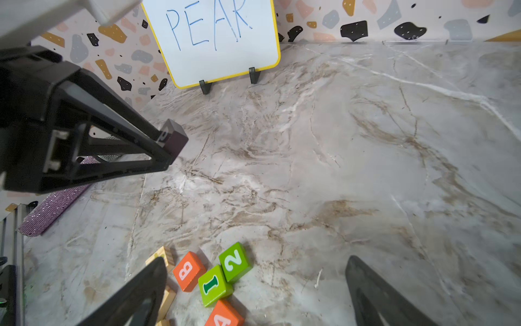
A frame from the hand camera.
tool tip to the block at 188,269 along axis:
81 mm
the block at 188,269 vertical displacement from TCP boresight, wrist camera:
122 mm down
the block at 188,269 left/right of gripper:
left
